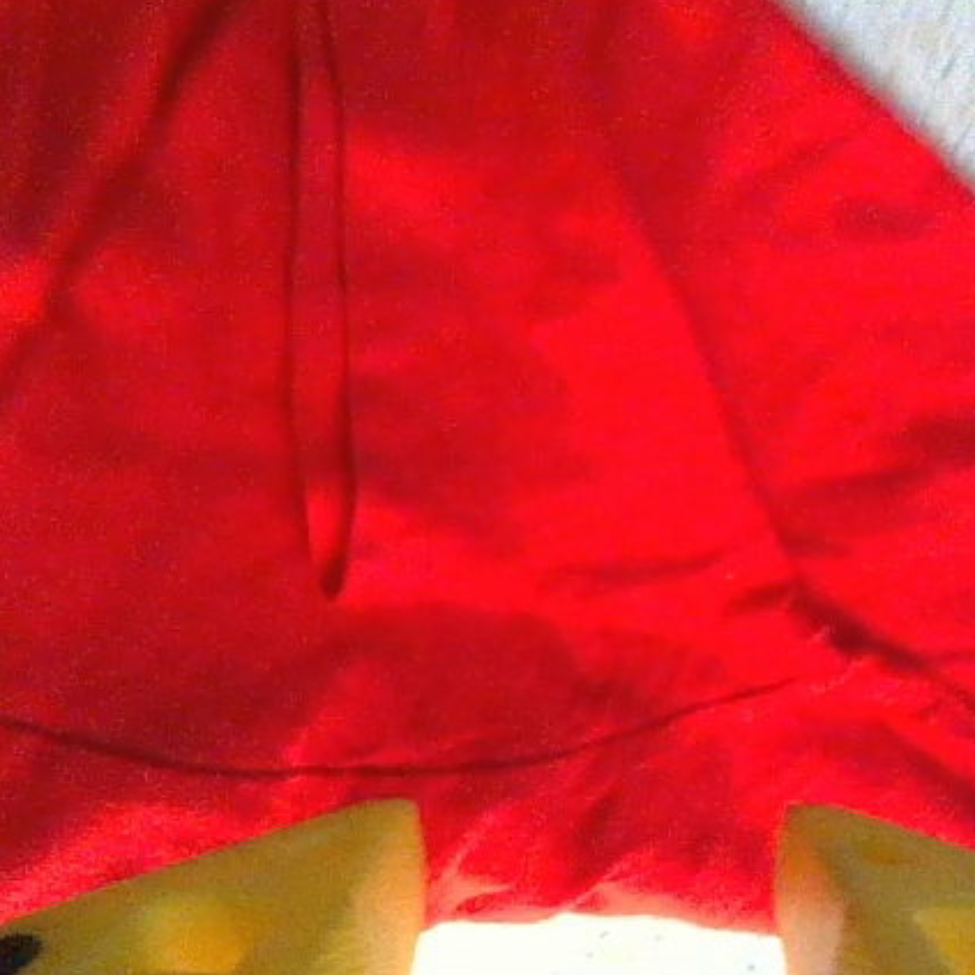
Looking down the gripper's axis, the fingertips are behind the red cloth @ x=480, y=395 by 0.10 m.
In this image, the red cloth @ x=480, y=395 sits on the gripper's left.
